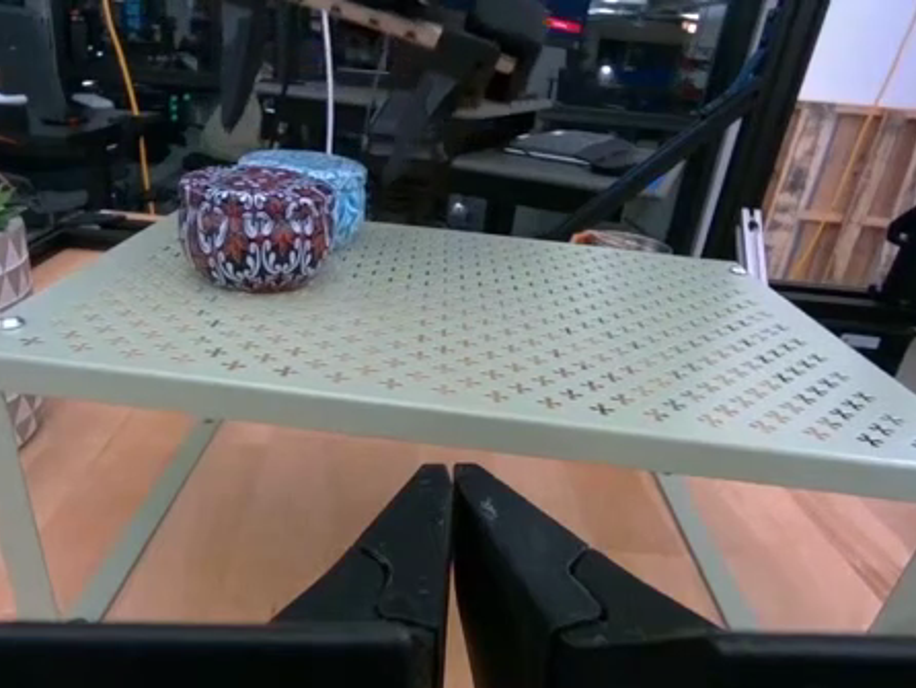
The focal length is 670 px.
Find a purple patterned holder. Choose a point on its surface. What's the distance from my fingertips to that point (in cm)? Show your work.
Where the fingertips would meet: pixel (445, 491), depth ~ 11.0 cm
Purple patterned holder: pixel (257, 212), depth ~ 23.5 cm
Ahead = object depth - fingertip depth = 23.5 - 11.0 = 12.5 cm
Right of the fingertips ~ -5.5 cm
Down from the fingertips ~ -7.7 cm
Distance = sqrt(ahead**2 + right**2 + down**2) = sqrt(12.5**2 + (-5.5)**2 + (-7.7)**2) = 15.7 cm
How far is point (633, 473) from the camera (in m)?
0.415
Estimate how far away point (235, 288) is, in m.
0.251
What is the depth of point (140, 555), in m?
0.311
